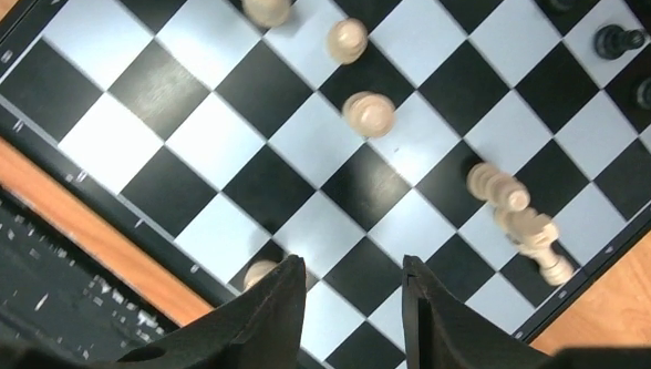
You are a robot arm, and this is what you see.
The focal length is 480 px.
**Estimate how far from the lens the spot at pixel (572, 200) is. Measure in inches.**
8.9 in

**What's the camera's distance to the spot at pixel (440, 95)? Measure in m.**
0.214 m

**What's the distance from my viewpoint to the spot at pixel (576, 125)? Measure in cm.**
21.8 cm

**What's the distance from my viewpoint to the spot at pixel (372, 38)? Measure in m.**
0.209 m

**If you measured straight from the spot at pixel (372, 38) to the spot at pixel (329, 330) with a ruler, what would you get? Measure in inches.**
5.5 in

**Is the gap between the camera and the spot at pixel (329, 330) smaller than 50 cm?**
yes

